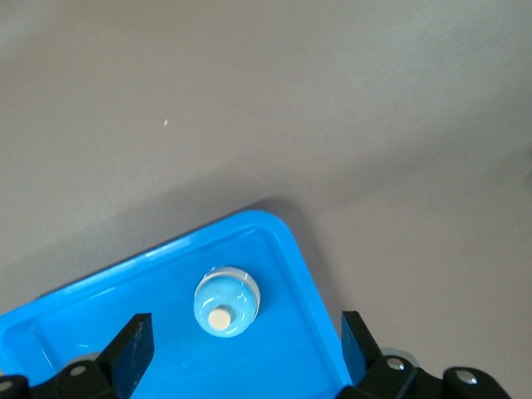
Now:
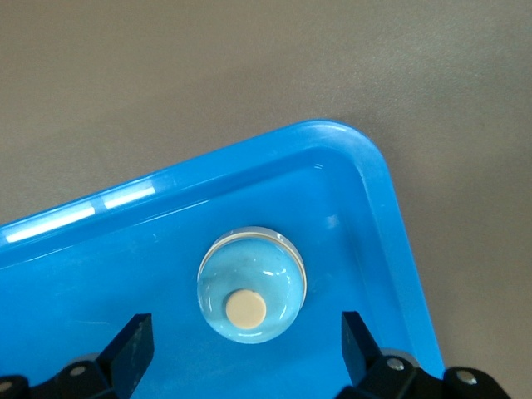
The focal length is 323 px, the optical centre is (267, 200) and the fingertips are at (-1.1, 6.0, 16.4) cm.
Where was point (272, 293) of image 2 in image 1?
[234, 308]
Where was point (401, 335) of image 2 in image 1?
[316, 331]
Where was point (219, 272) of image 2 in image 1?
[205, 297]
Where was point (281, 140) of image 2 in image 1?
[232, 222]
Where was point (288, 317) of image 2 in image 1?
[246, 321]
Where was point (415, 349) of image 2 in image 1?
[324, 340]
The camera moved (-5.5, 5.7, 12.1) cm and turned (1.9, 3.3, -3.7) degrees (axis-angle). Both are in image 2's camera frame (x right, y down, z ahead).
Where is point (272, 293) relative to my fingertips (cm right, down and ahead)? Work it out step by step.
Same point in image 1: (234, 308)
Lens distortion: small
Corrected for the turn = (234, 308) rotated by (-1.9, -3.3, 3.7) degrees = (207, 318)
Shift in x = 207 - 272 = -65 px
Pixels from centre = 207 - 267 = -60 px
Depth = (focal length · move right - pixels from centre · move ahead) / shift = (323 · (-5.5) - (-60) · 12.1) / (-65) = (-1776.5 - (-726)) / (-65) = -1050.5 / (-65) = 16.2 cm
Right of the camera = (x - centre x) · depth / focal length = (272 - 267) · 16.2 / 323 = 0.3 cm
Down from the camera = (y - centre y) · depth / focal length = (293 - 200) · 16.2 / 323 = 4.7 cm
From the fingertips = (right, down, depth) - fingertips = (0.3, 4.7, 16.2) - (-1.1, 6.0, 16.4) = (1.4, -1.3, -0.2) cm
Between the fingers? maybe
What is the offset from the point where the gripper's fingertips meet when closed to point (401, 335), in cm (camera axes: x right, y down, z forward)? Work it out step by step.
Same point in image 1: (316, 331)
Lens distortion: small
Corrected for the turn = (316, 331) rotated by (-1.9, -3.3, 3.7) degrees = (289, 345)
Shift in x = 289 - 401 = -112 px
Pixels from centre = 289 - 267 = 22 px
Depth = (focal length · move right - pixels from centre · move ahead) / shift = (323 · (-5.5) - 22 · 12.1) / (-112) = (-1776.5 - 266.2) / (-112) = -2042.7 / (-112) = 18.2 cm
Right of the camera = (x - centre x) · depth / focal length = (401 - 267) · 18.2 / 323 = 7.6 cm
Down from the camera = (y - centre y) · depth / focal length = (335 - 200) · 18.2 / 323 = 7.6 cm
From the fingertips = (right, down, depth) - fingertips = (7.6, 7.6, 18.2) - (-1.1, 6.0, 16.4) = (8.7, 1.6, 1.8) cm
Between the fingers? no
